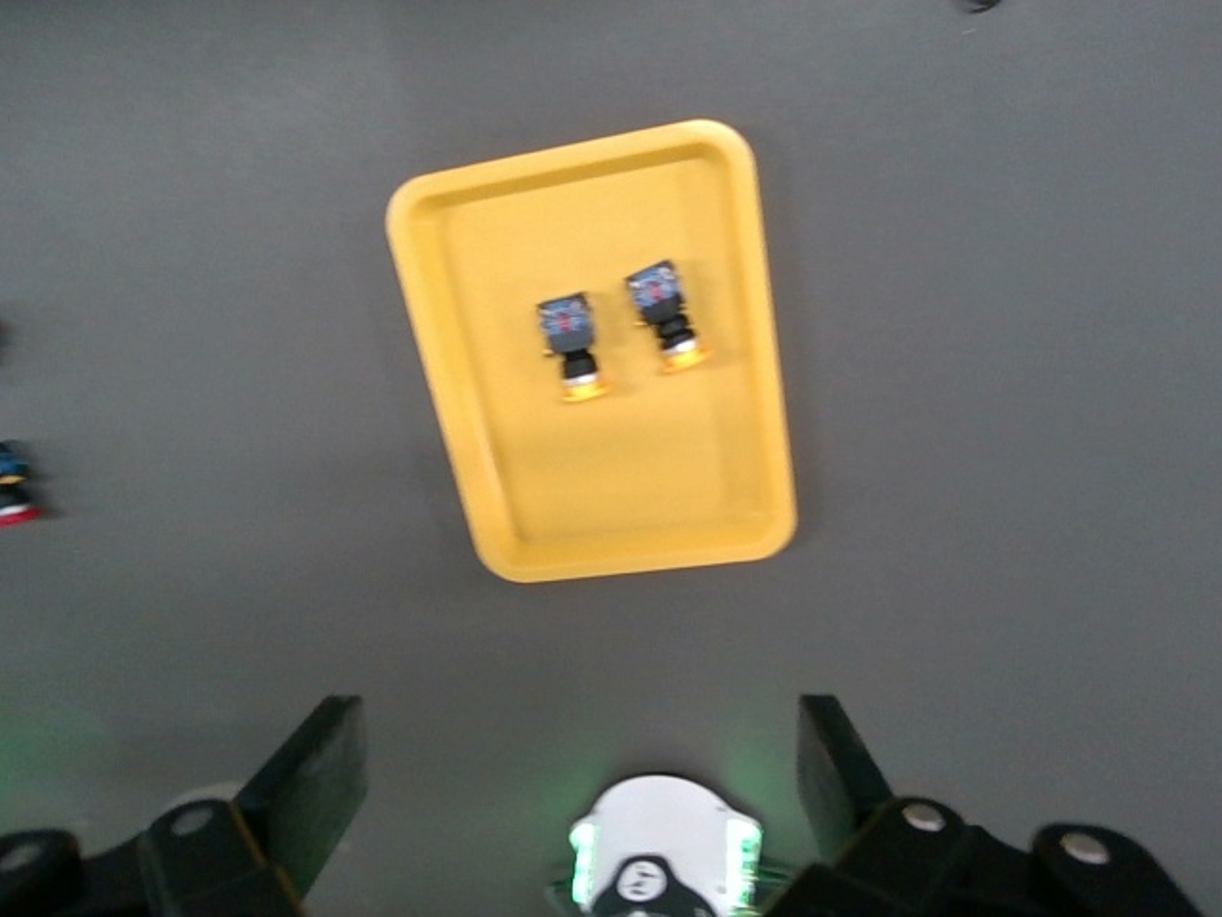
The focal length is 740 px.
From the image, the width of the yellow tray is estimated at 26.9 centimeters.
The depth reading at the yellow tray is 61.7 centimeters.
